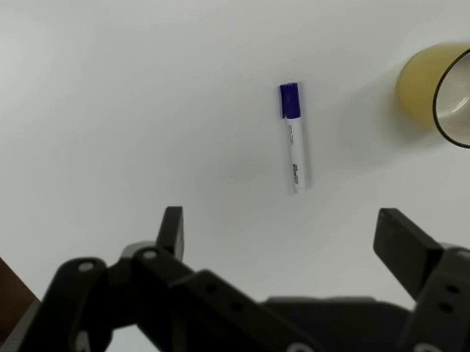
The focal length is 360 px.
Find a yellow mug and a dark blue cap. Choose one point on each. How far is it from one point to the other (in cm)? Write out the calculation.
Yellow mug: pixel (461, 79), depth ~ 38.8 cm
Dark blue cap: pixel (289, 92), depth ~ 39.1 cm
Gap in the image plane ~ 18.5 cm
Depth gap = 39.1 - 38.8 = 0.3 cm
Straight-line distance = sqrt(gap in the image plane**2 + depth gap**2) = sqrt(18.5**2 + 0.3**2) = 18.5 cm
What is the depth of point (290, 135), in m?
0.412
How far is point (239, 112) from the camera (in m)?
0.412
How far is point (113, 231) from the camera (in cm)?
47.6
